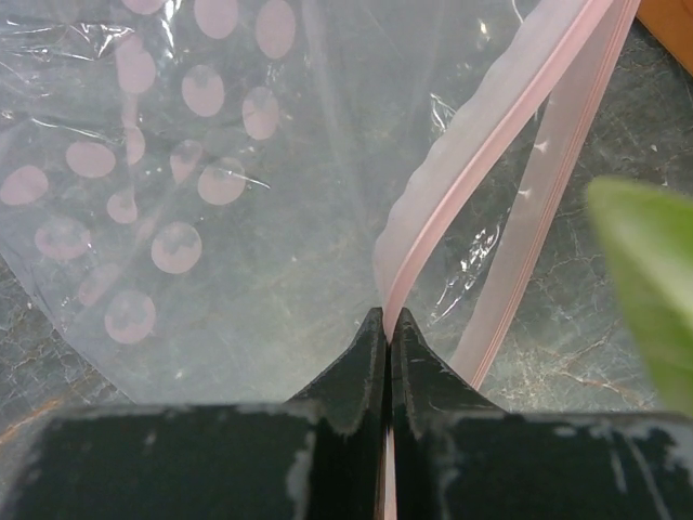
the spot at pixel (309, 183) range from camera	30.2 cm
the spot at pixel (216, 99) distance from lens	30.7 cm
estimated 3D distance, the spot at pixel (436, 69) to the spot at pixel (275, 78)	10.3 cm
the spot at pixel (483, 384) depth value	29.3 cm
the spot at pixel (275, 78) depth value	30.3 cm
